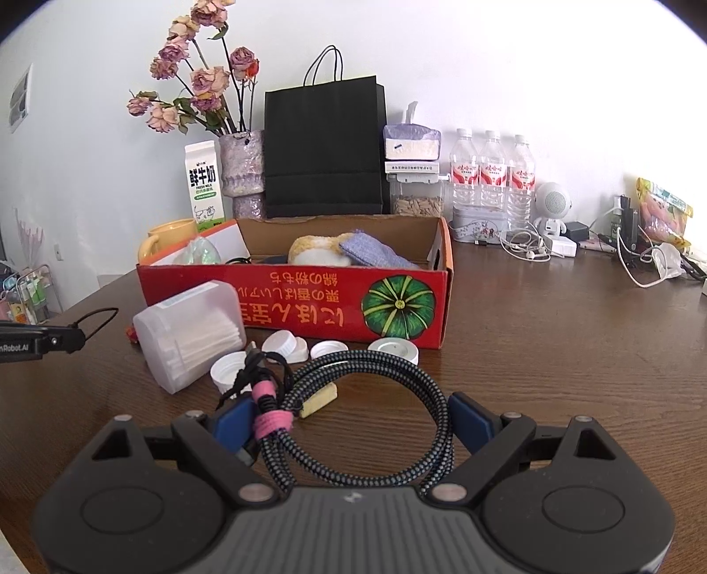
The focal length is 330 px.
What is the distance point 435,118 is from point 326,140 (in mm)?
240

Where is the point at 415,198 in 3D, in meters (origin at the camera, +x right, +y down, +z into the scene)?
(0.114, -0.227, 0.581)

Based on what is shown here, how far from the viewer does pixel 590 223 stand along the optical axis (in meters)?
0.597

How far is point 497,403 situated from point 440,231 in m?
0.237

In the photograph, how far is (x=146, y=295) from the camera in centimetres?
31.6

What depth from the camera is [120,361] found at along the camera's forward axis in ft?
0.871

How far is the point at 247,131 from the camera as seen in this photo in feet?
1.941

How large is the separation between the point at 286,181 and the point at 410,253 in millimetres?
342

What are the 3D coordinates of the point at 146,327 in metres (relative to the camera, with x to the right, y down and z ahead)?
(-0.147, 0.006, 0.200)

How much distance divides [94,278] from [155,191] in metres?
0.619

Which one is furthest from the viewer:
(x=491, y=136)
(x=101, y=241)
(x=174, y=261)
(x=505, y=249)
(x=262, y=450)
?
(x=101, y=241)

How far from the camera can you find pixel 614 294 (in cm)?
36.0

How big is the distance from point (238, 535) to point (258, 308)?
257 millimetres

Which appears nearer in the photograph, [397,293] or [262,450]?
[262,450]

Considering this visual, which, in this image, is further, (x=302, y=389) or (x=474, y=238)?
(x=474, y=238)

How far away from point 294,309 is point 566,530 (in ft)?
0.850

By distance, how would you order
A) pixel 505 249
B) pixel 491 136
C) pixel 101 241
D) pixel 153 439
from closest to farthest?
pixel 153 439 → pixel 505 249 → pixel 491 136 → pixel 101 241

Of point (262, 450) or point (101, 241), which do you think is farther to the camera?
point (101, 241)

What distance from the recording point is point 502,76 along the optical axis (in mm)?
506

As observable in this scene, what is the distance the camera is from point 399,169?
0.530m

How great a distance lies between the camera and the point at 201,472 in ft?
0.212

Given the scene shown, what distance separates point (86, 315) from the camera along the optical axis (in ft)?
1.201

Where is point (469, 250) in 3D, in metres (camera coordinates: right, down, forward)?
(0.195, -0.116, 0.526)
